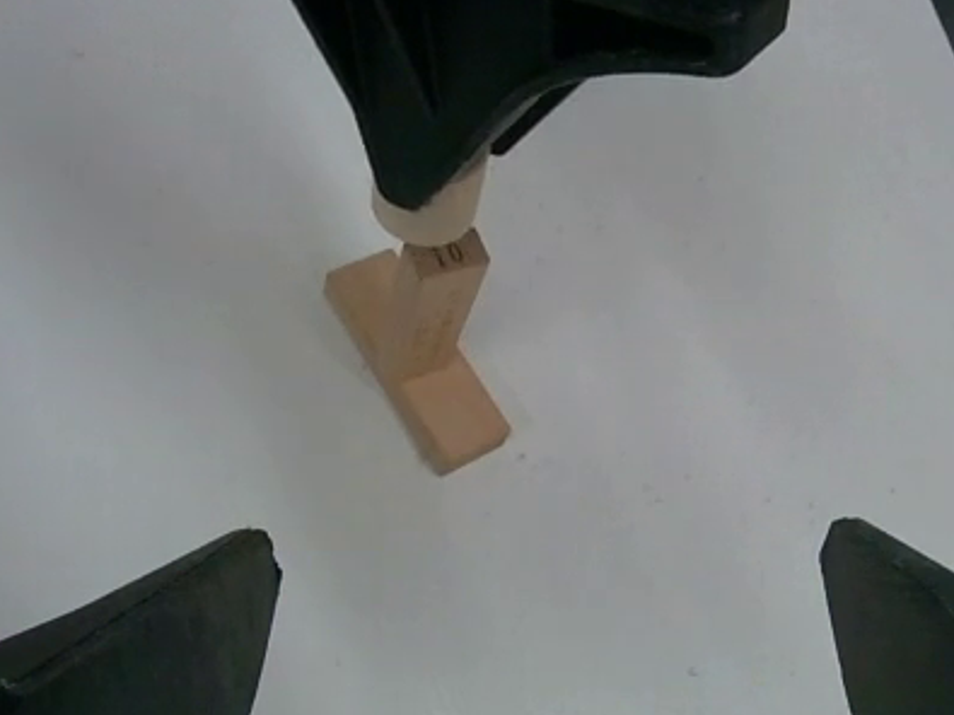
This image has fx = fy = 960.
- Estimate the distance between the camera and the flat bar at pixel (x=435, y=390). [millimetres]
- Roughly 359 mm.
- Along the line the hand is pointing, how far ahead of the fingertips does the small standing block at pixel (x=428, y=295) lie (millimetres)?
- Roughly 143 mm.
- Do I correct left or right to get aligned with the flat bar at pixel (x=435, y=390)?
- From what I can see, left.
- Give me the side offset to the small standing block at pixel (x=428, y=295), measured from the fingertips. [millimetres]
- Looks like 42 mm to the left.
